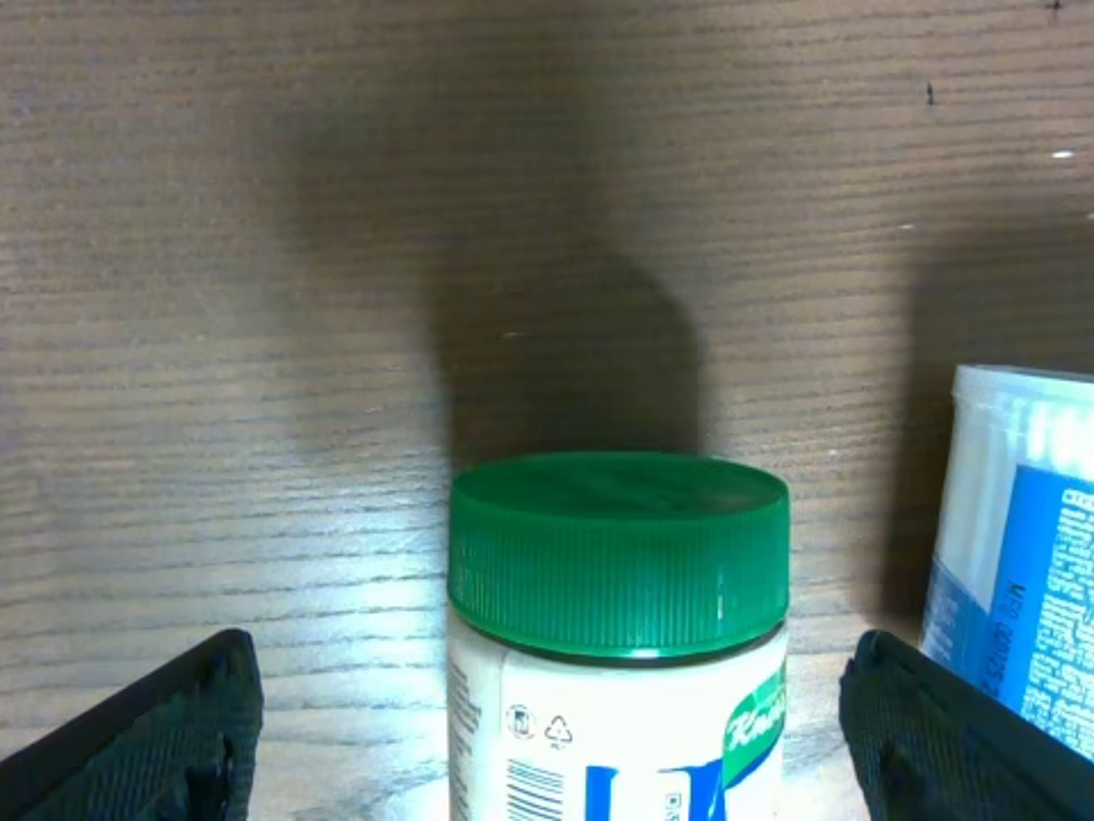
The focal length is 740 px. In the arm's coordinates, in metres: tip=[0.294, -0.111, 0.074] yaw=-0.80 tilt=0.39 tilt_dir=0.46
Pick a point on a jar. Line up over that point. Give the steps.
Jar: at (621, 548)
Where the gripper would land: (531, 604)
Error right in the picture: about 0.015 m
Error up in the picture: about 0.009 m
Picture right, in the arm's axes = (cos(yaw), sin(yaw)) = (cos(-0.80), sin(-0.80)) = (0.697, -0.717)
Picture up, in the arm's axes = (-sin(yaw), cos(yaw)) = (0.717, 0.697)
Move = error right * picture right + error up * picture up = 0.015 * (0.697, -0.717) + 0.009 * (0.717, 0.697) = (0.017, -0.004) m
Target = tip + move = (0.294, -0.111) + (0.017, -0.004) = (0.311, -0.115) m
Distance to move = sqrt(0.017^2 + (-0.004)^2) = 0.017 m
Lined up to begin with (within 0.02 m)? 0.017 < 0.02, so yes
